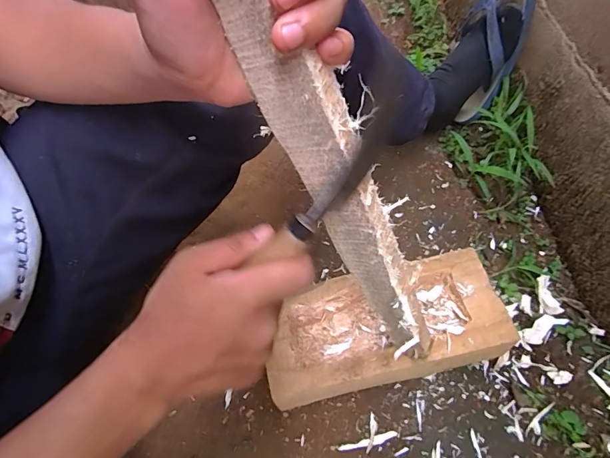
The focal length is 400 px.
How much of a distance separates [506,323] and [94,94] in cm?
43.0

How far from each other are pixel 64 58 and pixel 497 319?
17.54 inches

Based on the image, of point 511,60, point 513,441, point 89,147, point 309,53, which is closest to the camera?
point 309,53

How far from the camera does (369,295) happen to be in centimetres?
34.4

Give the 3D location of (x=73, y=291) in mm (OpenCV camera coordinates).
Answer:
(-192, 52, 330)

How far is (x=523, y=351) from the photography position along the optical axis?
0.464m

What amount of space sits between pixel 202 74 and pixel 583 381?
0.492 meters

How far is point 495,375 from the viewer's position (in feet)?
1.491

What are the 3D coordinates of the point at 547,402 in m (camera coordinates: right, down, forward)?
(0.267, 0.191, 0.437)

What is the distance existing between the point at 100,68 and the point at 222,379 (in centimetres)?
20.7

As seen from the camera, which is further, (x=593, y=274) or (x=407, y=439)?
(x=593, y=274)

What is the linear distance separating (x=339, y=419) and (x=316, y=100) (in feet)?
1.161

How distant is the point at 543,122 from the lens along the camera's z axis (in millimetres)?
536

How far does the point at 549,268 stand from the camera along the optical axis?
0.508 meters

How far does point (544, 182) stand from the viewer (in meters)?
0.539

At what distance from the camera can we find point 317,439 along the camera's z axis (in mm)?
421

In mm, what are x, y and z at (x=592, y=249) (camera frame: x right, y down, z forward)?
(331, 24, 458)

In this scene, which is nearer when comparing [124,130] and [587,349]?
[124,130]

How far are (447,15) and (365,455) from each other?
2.914ft

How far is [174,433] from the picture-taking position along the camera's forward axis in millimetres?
422

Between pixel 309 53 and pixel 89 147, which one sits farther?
pixel 89 147

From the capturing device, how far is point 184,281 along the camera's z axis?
0.241 meters

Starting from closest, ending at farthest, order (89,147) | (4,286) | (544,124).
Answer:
(4,286)
(89,147)
(544,124)
